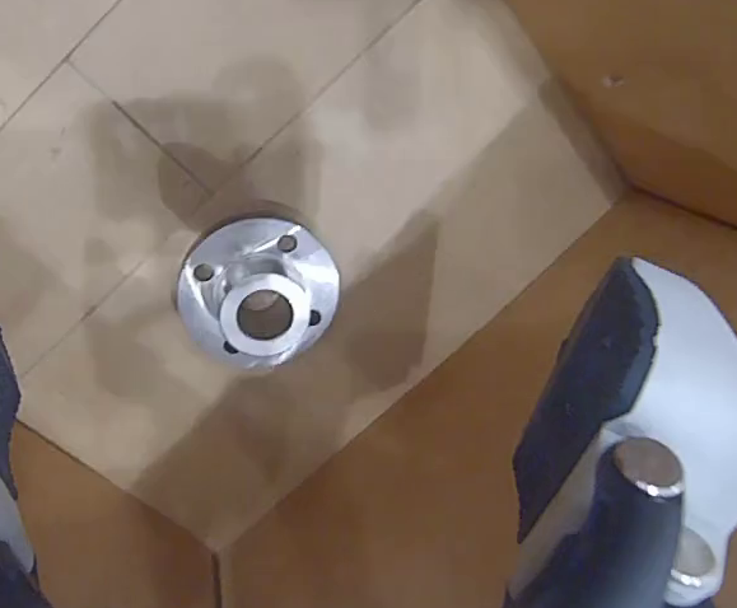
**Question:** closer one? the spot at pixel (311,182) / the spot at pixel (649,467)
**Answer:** The spot at pixel (649,467)

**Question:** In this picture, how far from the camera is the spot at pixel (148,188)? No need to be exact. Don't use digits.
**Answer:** Seven inches

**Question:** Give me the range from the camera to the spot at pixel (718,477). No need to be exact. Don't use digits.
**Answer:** Three inches

